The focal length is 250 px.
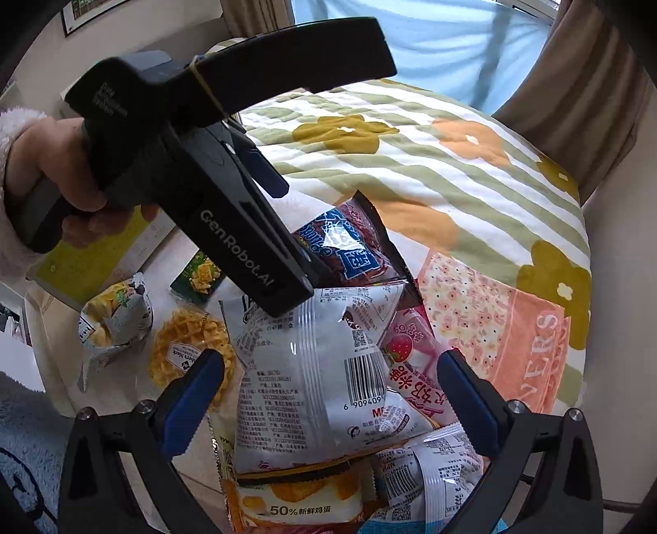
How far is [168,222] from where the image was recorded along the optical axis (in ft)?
0.79

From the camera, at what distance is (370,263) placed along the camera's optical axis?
0.16 metres

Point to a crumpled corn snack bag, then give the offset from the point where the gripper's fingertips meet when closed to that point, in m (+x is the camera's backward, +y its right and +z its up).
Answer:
(115,316), offset (-0.018, -0.174, 0.008)

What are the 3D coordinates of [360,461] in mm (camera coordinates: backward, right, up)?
(-129, 20, -114)

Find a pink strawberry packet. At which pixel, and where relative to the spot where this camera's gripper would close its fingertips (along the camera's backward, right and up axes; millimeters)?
(410,362), offset (-33, 55, -19)

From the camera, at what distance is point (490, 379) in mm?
186

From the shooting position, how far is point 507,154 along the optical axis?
602 millimetres

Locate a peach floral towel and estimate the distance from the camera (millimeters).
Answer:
(513, 324), 207 millimeters

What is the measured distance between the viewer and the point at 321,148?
587 mm

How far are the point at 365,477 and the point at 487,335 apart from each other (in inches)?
6.65

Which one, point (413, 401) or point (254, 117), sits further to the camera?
point (254, 117)

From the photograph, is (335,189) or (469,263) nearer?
(469,263)

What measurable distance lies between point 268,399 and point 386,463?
91 millimetres

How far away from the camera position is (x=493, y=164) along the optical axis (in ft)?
1.90

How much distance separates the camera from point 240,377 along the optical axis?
0.18 metres

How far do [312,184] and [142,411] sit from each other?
1.632 feet

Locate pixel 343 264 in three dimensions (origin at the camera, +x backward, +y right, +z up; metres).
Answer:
(-0.158, 0.009, 0.010)

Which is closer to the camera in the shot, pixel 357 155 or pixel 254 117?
pixel 357 155

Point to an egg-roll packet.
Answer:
(304, 501)

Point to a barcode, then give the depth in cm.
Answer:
(365, 379), 9.9 cm

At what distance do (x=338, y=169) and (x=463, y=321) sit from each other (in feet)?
1.48

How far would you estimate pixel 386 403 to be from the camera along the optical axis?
0.10 metres
